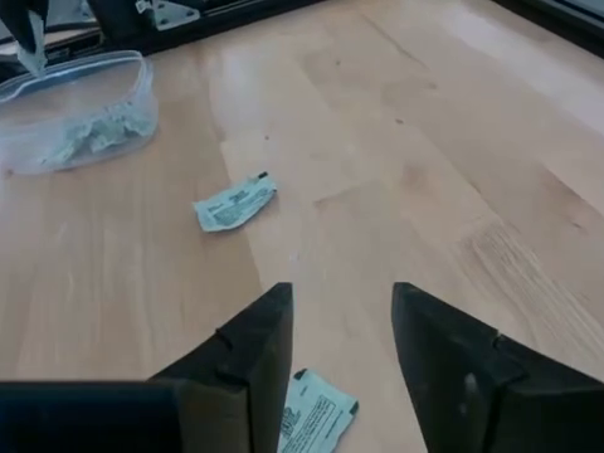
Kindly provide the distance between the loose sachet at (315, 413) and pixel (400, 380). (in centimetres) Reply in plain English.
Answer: ~4.1 cm
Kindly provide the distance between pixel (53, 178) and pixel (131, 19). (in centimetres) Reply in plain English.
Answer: ~21.3 cm
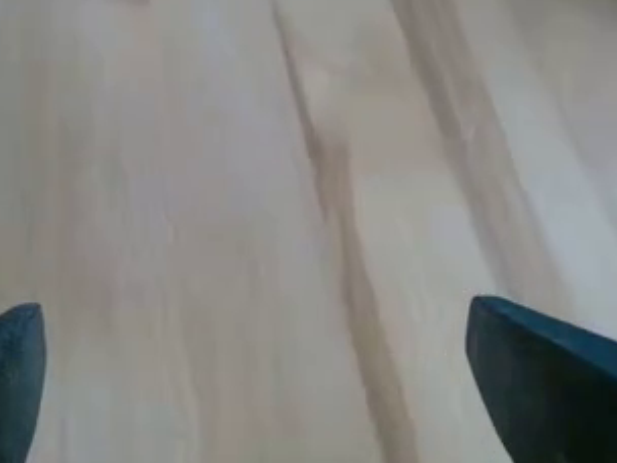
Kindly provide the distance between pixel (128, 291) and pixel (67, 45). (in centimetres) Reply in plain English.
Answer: ~9.7 cm
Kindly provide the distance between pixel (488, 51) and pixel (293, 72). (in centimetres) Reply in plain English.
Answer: ~7.5 cm
